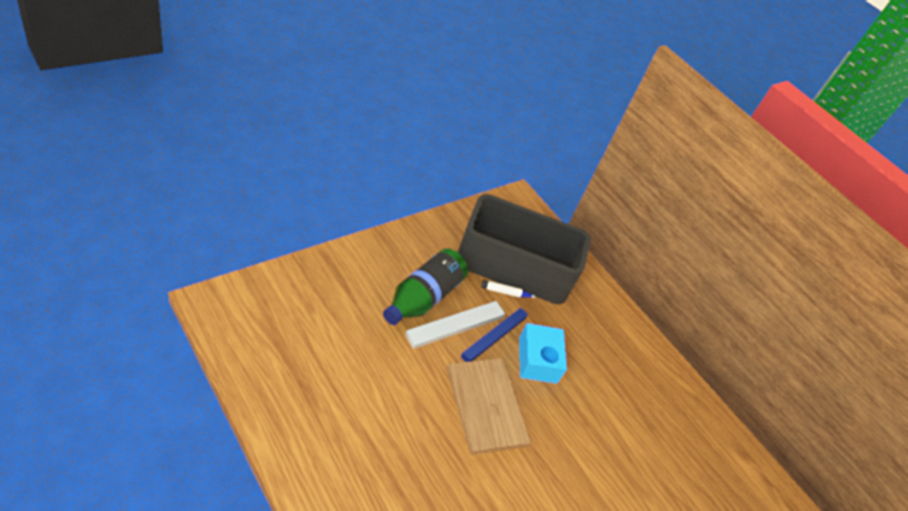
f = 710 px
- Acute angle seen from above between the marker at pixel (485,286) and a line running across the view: 8°
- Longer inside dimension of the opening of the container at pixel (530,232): 19.6 cm
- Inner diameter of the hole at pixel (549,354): 3.2 cm
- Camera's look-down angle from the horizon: 47°
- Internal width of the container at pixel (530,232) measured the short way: 9.4 cm
